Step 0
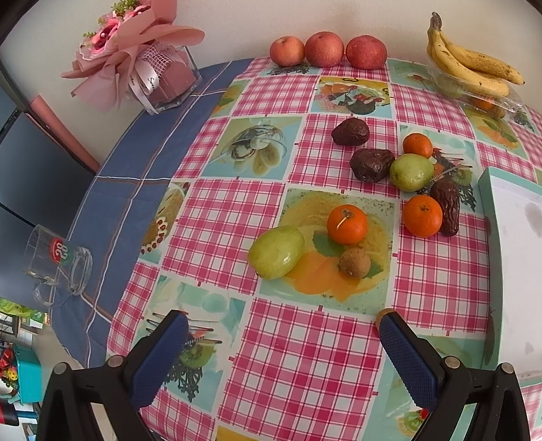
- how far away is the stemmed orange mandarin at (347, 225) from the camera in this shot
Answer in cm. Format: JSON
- {"answer_cm": 17.3}
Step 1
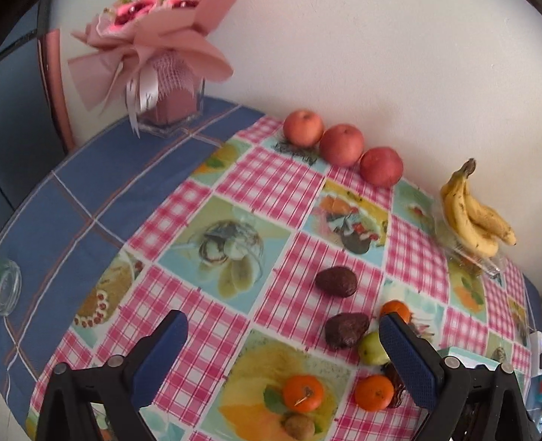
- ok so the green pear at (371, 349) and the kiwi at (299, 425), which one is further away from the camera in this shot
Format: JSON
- {"answer": "green pear"}
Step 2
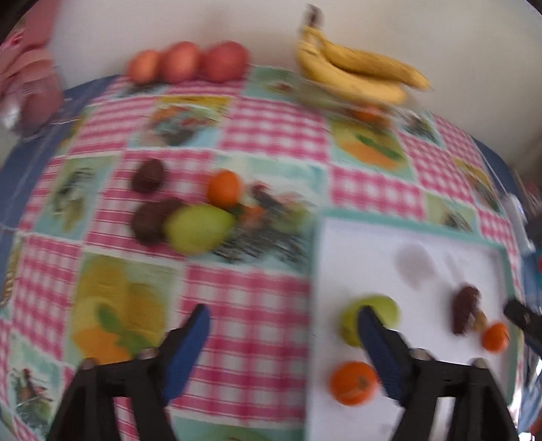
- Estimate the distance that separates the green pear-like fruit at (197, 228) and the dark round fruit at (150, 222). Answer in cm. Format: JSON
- {"answer_cm": 4.1}
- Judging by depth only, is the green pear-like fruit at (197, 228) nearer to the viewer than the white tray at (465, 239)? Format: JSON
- {"answer": true}
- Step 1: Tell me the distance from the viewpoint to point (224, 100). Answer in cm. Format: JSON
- {"answer_cm": 46.3}
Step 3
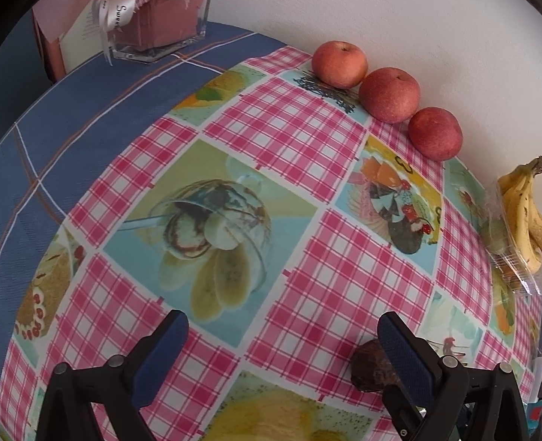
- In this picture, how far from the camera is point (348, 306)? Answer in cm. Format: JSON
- {"answer_cm": 14.1}
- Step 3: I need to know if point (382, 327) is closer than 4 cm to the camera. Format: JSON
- {"answer": false}
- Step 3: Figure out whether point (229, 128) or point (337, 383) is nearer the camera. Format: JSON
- {"answer": "point (337, 383)"}
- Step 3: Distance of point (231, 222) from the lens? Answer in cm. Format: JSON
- {"answer_cm": 14.9}
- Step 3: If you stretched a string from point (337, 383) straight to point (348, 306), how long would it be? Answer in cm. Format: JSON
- {"answer_cm": 5.4}
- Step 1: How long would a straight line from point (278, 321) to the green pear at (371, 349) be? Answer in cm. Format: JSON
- {"answer_cm": 9.2}
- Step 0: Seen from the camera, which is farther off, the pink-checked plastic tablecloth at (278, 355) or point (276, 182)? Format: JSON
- {"answer": "point (276, 182)"}
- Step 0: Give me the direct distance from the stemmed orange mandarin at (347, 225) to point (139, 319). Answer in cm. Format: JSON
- {"answer_cm": 23.2}
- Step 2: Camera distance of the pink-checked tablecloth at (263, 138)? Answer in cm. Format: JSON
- {"answer_cm": 24.1}
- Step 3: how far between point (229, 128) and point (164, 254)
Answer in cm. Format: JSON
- {"answer_cm": 11.2}
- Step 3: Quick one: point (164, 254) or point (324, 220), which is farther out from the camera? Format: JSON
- {"answer": "point (324, 220)"}
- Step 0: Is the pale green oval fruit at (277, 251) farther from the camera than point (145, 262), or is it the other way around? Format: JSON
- {"answer": "point (145, 262)"}
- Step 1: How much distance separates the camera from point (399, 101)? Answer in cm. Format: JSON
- {"answer_cm": 31.8}
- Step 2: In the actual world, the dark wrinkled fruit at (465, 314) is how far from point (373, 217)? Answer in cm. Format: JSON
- {"answer_cm": 13.9}
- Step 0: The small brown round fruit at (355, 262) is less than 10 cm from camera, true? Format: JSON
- {"answer": false}
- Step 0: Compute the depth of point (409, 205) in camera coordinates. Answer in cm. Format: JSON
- {"answer_cm": 17.1}
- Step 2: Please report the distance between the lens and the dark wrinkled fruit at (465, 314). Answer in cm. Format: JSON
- {"answer_cm": 14.8}
